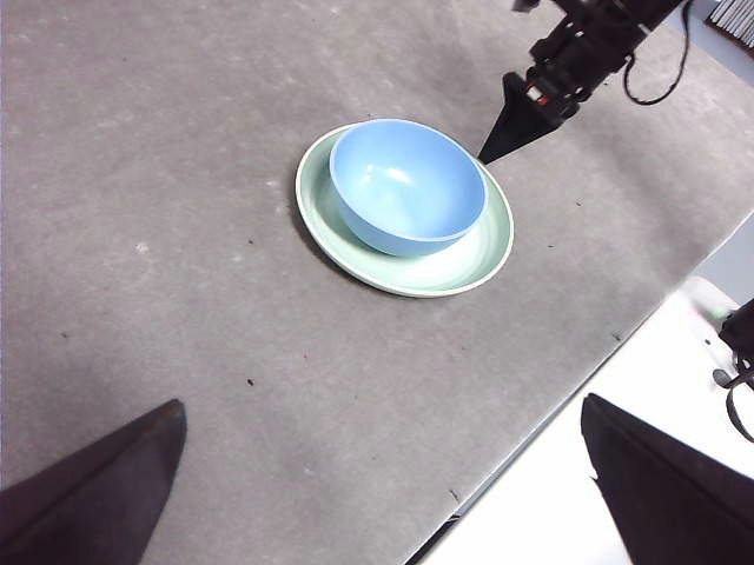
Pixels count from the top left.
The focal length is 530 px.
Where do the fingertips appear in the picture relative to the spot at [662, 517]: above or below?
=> Above
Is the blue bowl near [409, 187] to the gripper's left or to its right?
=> Right
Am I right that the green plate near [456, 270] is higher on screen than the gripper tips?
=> Yes
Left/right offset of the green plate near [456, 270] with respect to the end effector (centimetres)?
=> Right 6.2 centimetres
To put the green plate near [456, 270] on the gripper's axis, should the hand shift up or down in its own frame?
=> Down
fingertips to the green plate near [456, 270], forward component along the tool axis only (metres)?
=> Around 0.344 metres
